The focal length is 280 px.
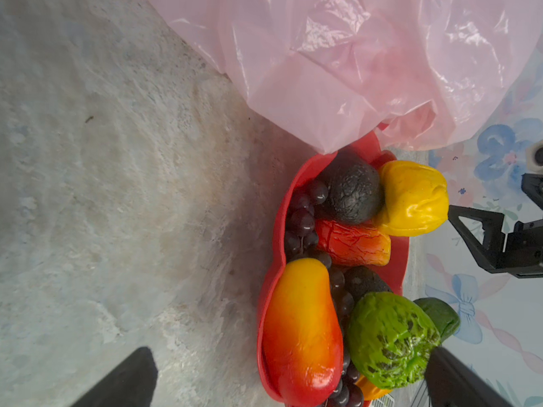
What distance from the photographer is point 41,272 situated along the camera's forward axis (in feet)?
0.44

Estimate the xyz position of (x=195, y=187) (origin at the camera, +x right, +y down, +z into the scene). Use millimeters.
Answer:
(-47, -10, 184)

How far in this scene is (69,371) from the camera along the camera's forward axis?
0.472 ft

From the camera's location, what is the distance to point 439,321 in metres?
0.26

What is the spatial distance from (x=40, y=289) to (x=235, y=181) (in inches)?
4.58

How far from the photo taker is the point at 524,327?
0.52 meters

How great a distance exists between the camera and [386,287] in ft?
0.93

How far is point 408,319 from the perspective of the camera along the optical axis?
0.21 meters

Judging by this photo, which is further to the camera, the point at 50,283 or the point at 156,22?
the point at 156,22

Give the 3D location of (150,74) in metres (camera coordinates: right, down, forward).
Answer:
(-0.066, -0.066, 0.161)

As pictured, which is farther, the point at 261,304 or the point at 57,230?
the point at 261,304

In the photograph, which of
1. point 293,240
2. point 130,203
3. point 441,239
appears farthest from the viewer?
point 441,239

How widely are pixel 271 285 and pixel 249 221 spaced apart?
0.06 m

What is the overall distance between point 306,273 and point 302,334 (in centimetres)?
3.3

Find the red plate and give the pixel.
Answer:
[281,211]

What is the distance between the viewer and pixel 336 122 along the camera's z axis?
180mm

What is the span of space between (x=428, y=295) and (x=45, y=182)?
726 mm

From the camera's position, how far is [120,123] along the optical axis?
0.15m
